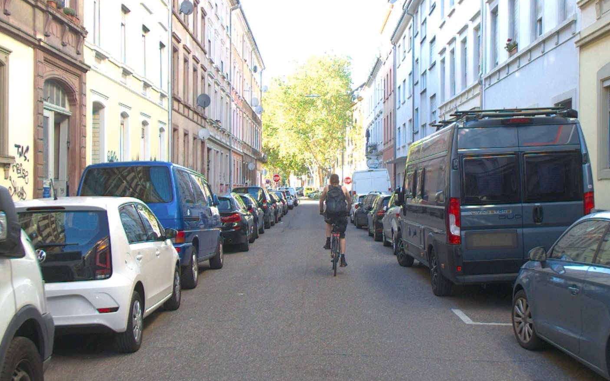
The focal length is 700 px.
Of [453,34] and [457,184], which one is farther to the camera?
[453,34]

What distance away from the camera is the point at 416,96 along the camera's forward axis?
4019cm

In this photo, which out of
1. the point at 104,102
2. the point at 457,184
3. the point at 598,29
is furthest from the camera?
the point at 104,102

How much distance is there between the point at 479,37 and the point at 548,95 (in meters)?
8.66

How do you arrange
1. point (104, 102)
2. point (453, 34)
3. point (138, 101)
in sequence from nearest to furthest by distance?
point (104, 102), point (138, 101), point (453, 34)

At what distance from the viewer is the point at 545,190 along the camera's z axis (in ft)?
30.8

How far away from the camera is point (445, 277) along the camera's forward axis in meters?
10.3

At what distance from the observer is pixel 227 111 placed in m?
49.4

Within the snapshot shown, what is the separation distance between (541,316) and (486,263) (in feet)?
8.36

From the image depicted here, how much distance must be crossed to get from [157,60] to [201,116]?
1045cm

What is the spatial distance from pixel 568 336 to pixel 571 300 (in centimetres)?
34

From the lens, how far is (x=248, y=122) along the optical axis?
64273 mm

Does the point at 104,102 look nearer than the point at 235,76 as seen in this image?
Yes

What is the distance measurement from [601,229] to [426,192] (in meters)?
5.81

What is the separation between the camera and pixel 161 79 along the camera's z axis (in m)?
28.5

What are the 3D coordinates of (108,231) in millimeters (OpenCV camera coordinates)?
(-1863, 371, 6705)

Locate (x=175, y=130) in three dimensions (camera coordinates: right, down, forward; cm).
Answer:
(-566, -247, 3078)

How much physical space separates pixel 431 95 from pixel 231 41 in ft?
66.2

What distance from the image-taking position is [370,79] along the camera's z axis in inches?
2757

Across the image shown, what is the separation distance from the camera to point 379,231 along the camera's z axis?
21.7 m

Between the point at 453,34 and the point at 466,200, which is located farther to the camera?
the point at 453,34

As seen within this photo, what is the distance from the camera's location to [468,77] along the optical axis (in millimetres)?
26555

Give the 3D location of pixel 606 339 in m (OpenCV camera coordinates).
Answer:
(2.25, 1.06, 5.17)
